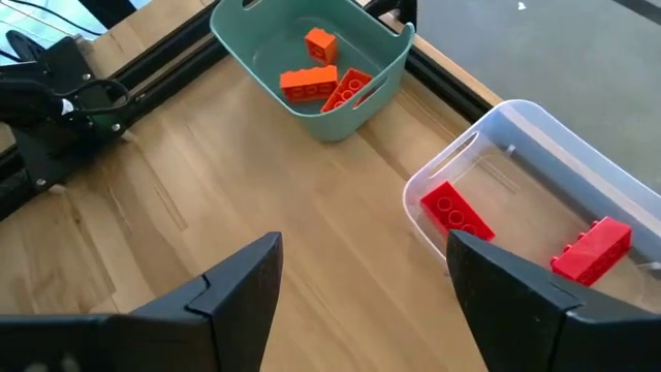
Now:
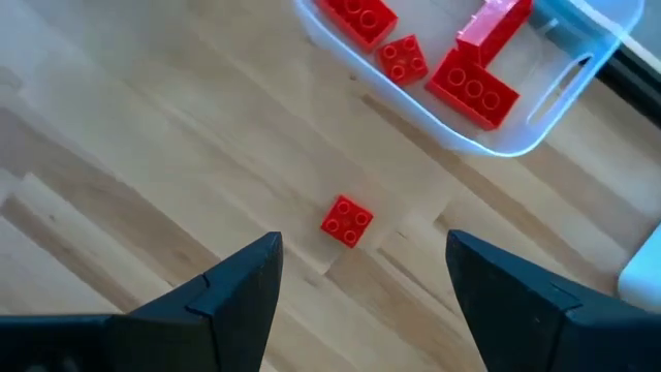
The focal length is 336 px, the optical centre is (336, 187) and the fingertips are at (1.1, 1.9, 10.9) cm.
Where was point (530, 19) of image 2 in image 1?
[630, 255]
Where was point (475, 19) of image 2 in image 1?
[570, 249]
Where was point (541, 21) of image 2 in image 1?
[642, 259]
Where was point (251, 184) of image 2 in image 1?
[337, 353]
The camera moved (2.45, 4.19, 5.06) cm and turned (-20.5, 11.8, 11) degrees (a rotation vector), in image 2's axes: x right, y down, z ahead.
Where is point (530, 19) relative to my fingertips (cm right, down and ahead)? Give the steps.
In image 1: (630, 255)
Lens distortion: small
Corrected for the turn = (630, 255) rotated by (20.5, -11.8, -11) degrees = (525, 88)
Disparity in y = 88 - 19 = 69 px
Pixels from centre = 88 - 187 = -99 px
Depth = (focal length * move down - pixels from centre * move ahead) / disparity = (336 * 4.19 - (-99) * 5.06) / 69 = (1407.84 - (-500.94)) / 69 = 1908.78 / 69 = 27.7 cm
Right of the camera ≈ 16.1 cm
Down from the camera ≈ -14.1 cm
From the fingertips = (right, down, depth) - fingertips = (16.1, -14.1, 27.7) - (1.1, 1.9, 10.9) = (15.0, -16.0, 16.8) cm
Between the fingers? no
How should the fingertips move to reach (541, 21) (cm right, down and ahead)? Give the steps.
In image 1: (642, 259)
Lens distortion: small
Corrected for the turn = (642, 259) rotated by (20.5, -11.8, -11) degrees = (534, 90)
Disparity in y = 90 - 21 = 69 px
Pixels from centre = 90 - 187 = -97 px
Depth = (focal length * move down - pixels from centre * move ahead) / disparity = (336 * 4.19 - (-97) * 5.06) / 69 = (1407.84 - (-490.82)) / 69 = 1898.66 / 69 = 27.5 cm
Right of the camera ≈ 17.0 cm
Down from the camera ≈ -13.8 cm
From the fingertips = (right, down, depth) - fingertips = (17.0, -13.8, 27.5) - (1.1, 1.9, 10.9) = (15.9, -15.7, 16.6) cm
Between the fingers? no
